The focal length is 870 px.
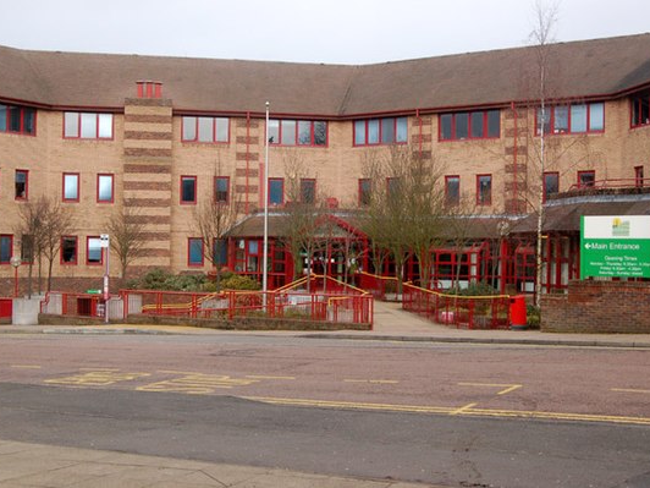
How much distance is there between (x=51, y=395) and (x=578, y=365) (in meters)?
9.98

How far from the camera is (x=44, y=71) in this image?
48.6 metres

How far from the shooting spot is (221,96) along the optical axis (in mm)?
48306

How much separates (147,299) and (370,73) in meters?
21.0

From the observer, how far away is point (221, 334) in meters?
28.6

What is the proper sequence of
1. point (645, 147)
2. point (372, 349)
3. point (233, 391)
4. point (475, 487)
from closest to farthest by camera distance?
point (475, 487) → point (233, 391) → point (372, 349) → point (645, 147)

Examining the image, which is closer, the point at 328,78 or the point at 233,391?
the point at 233,391

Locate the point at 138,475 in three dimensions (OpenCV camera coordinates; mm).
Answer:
(-1783, 2210, 8359)

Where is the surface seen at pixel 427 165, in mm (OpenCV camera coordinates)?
(4882, -3742, 41730)

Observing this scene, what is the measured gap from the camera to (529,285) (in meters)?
41.2

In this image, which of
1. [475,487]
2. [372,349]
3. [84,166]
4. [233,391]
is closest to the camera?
[475,487]

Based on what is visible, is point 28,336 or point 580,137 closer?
point 28,336

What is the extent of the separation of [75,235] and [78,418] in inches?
1431

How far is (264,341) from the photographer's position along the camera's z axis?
2491 cm

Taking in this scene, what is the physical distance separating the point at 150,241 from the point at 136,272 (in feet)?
5.84

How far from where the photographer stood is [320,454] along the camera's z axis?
942cm

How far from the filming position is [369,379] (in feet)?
51.6

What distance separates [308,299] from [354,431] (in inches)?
771

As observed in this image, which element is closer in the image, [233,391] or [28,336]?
[233,391]

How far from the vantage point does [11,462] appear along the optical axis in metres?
9.03

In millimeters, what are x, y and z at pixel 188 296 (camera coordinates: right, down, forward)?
(-5801, 2237, 37181)

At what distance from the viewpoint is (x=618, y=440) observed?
32.1 feet

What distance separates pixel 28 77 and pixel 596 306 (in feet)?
112
